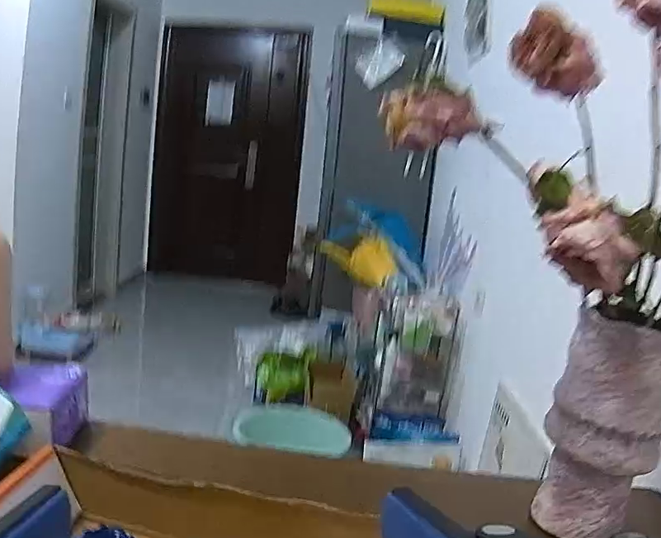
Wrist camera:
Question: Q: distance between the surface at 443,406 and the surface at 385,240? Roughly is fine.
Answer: About 34 in, straight-line.

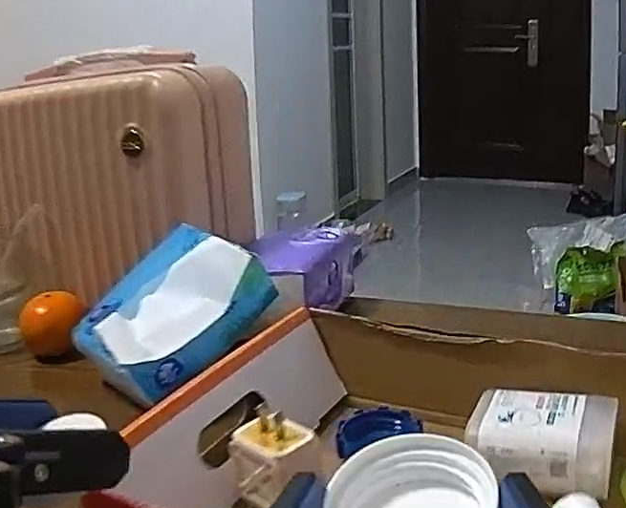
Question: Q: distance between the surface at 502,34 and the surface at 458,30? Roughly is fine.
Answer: About 12 in, straight-line.

